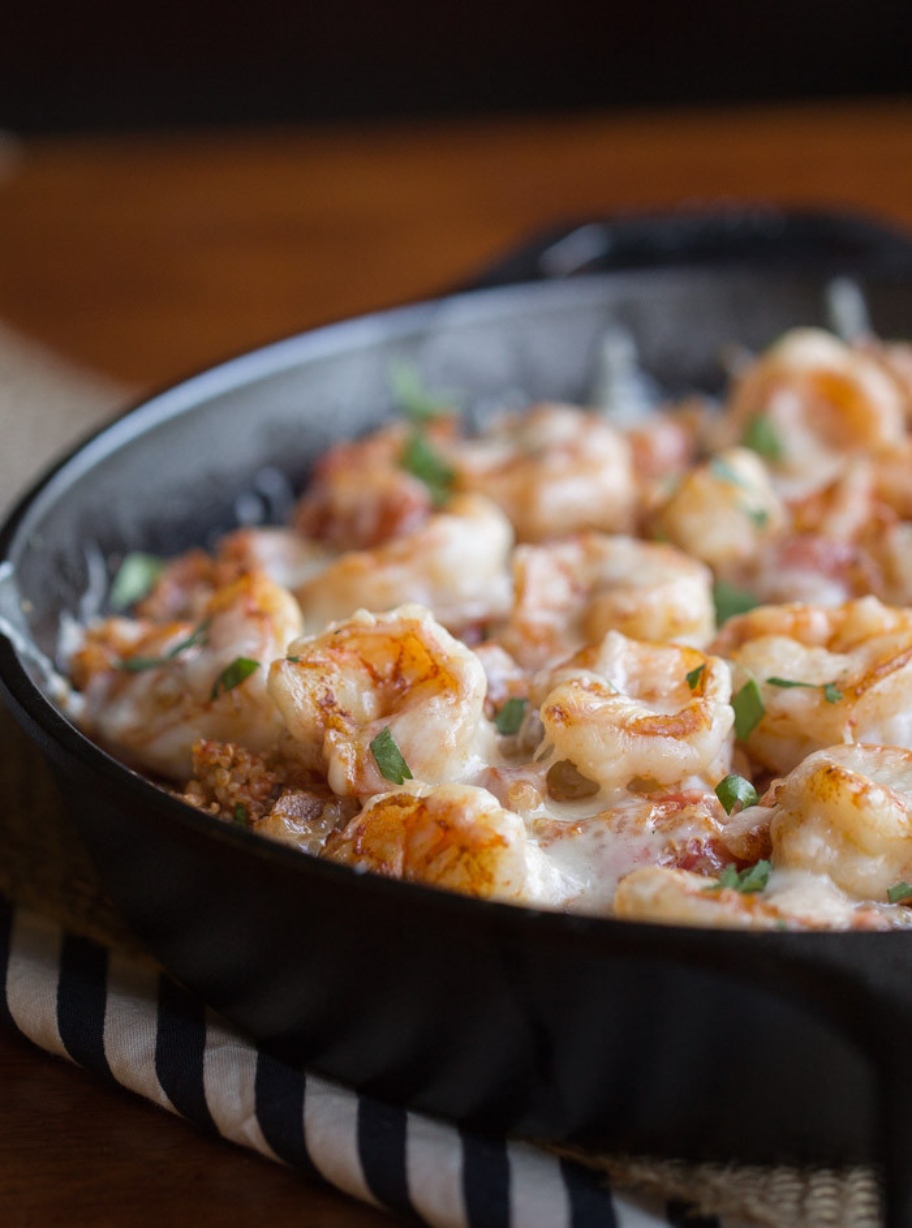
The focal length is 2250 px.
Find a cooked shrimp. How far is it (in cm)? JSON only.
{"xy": [447, 845], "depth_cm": 38.8}
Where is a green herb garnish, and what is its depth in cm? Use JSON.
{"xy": [168, 656], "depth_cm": 48.2}
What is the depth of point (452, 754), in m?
0.420
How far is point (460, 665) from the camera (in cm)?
42.6
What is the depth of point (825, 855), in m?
0.392
